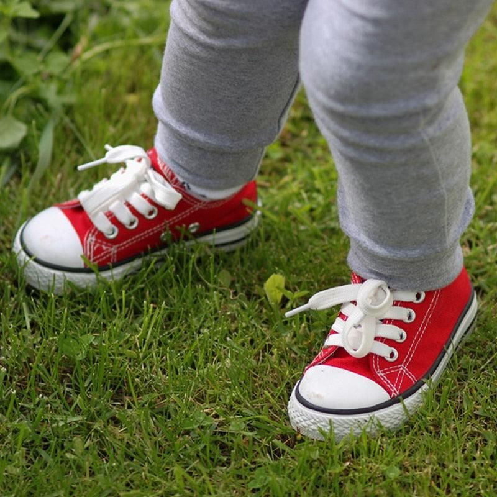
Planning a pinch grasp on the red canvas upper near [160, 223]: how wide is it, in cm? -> approximately 5.6 centimetres
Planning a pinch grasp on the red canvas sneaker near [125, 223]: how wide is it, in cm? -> approximately 7.3 centimetres
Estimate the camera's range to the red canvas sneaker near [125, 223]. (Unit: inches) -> approximately 29.0 inches
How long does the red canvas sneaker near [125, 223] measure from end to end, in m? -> approximately 0.147 metres
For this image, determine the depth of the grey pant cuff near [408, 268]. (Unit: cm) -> approximately 63.7 centimetres
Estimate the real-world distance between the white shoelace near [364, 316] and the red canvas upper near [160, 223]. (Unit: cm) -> approximately 15.5 centimetres
